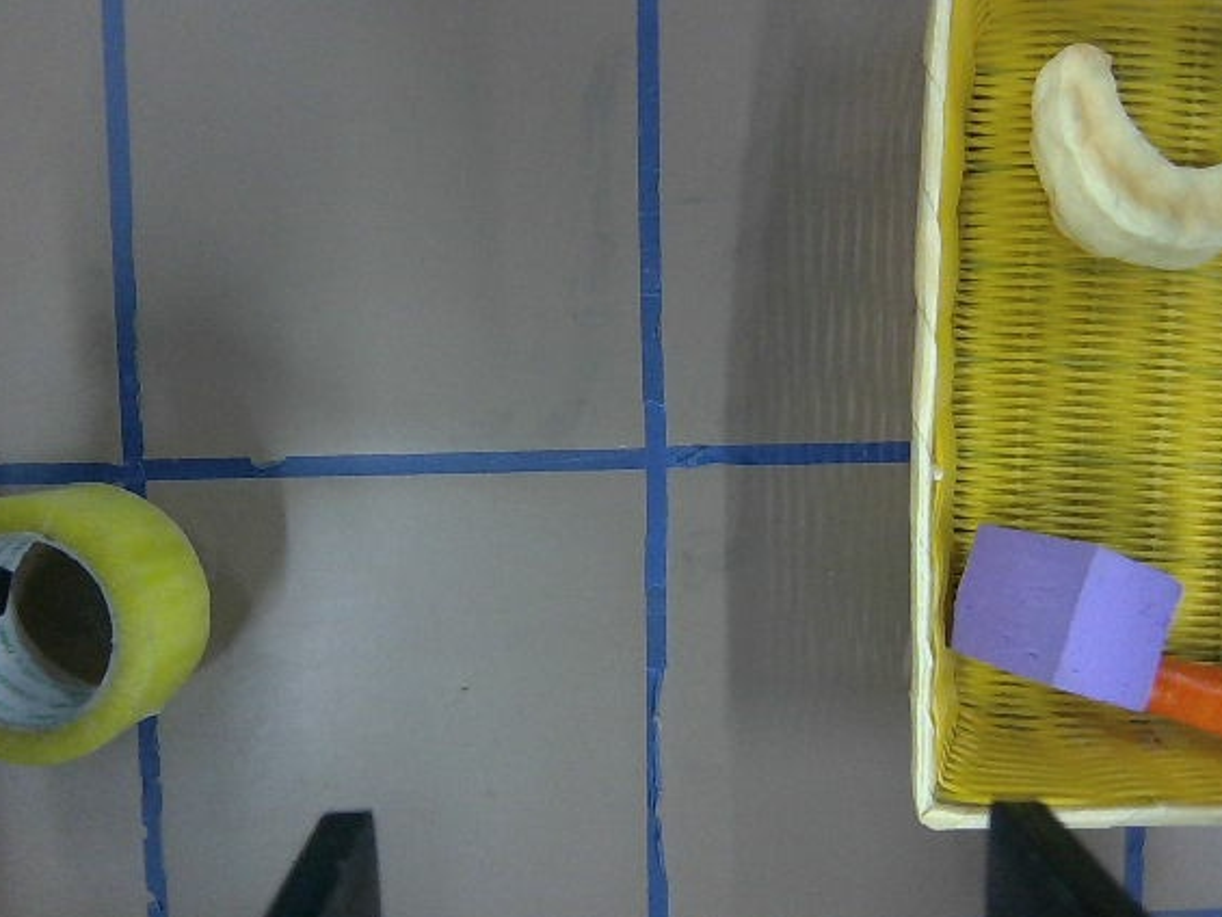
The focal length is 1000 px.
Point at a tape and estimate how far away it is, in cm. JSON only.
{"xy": [65, 535], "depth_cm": 40.4}
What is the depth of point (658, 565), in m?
0.479
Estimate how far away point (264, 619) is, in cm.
47.8
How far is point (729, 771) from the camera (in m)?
0.489
